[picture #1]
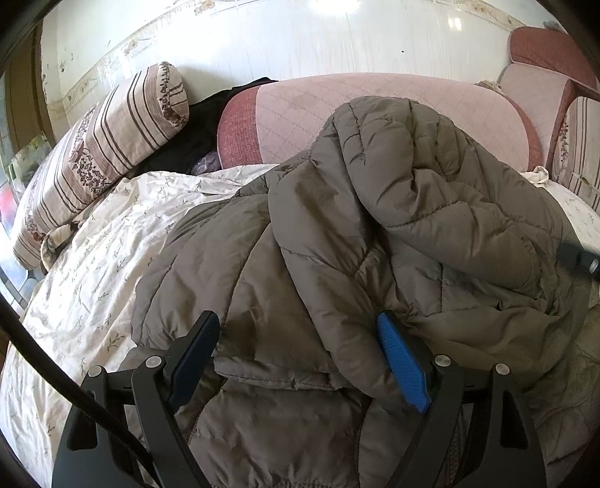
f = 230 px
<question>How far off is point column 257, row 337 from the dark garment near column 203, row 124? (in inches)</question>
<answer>Around 20.7 inches</answer>
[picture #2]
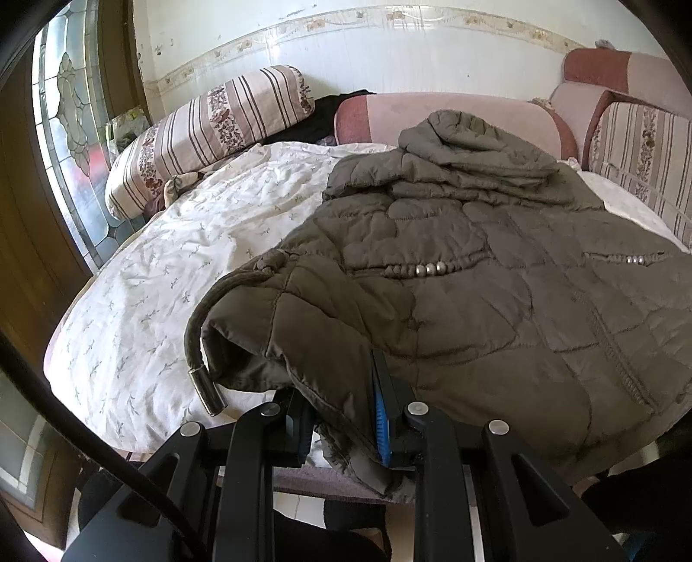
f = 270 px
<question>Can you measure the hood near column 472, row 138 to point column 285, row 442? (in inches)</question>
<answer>Around 17.7 inches</answer>
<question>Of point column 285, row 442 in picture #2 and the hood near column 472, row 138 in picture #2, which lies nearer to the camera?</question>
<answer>Point column 285, row 442 in picture #2</answer>
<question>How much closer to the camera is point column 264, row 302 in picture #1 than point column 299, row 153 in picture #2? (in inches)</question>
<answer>22.3 inches</answer>
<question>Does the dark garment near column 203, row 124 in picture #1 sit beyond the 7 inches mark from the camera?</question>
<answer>Yes</answer>
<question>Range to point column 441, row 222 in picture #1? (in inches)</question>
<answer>Around 4.1 inches</answer>
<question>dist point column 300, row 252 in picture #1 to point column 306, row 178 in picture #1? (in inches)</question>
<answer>Around 2.3 inches</answer>
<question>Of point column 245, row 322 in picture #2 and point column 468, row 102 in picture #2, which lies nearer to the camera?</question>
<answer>Point column 245, row 322 in picture #2</answer>
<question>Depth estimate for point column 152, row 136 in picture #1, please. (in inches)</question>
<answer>Around 15.2 inches</answer>
